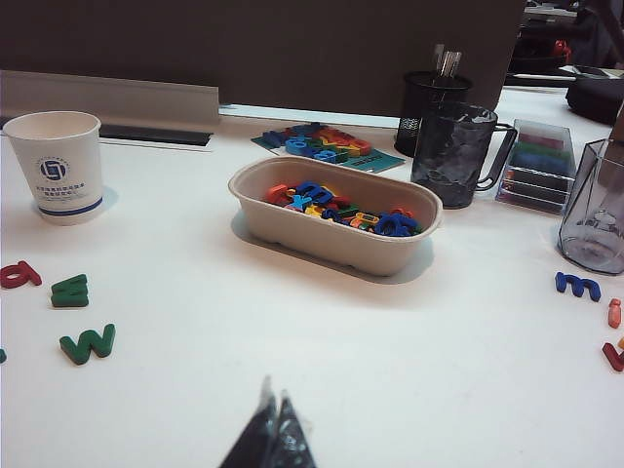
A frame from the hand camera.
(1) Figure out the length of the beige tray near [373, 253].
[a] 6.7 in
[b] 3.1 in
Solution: a
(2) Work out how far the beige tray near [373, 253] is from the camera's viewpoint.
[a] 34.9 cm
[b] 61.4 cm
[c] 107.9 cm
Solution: a
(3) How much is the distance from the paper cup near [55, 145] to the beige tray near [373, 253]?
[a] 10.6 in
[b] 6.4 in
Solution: a
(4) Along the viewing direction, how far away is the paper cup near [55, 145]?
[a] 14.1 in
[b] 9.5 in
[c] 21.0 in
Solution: a
